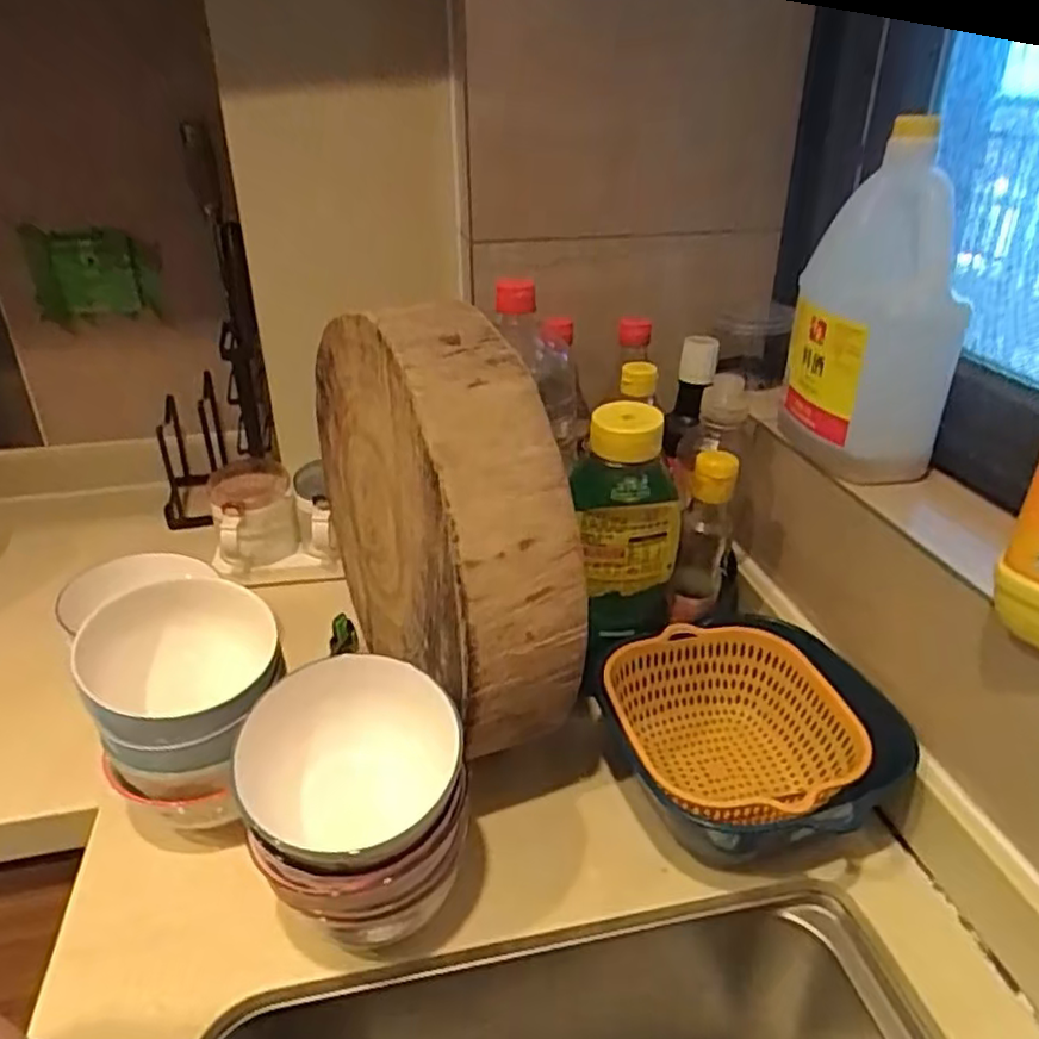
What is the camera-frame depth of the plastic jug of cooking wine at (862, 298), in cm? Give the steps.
Edges: (916, 114), (853, 482)
True size across the view ~ 27.5 cm
Size in the image = sqrt((916 - 853)**2 + (482 - 114)**2) = 373 px
Focal length ~ 770 px
Depth = focal length * true size / size in the image = 770 * 27.5 / 373 = 56.8 cm
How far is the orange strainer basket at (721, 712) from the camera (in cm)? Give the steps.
Edges: (620, 727), (865, 727)
True size across the view ~ 18.5 cm
Size in the image = 865 - 620 = 245 px
Depth = focal length * true size / size in the image = 770 * 18.5 / 245 = 58.1 cm
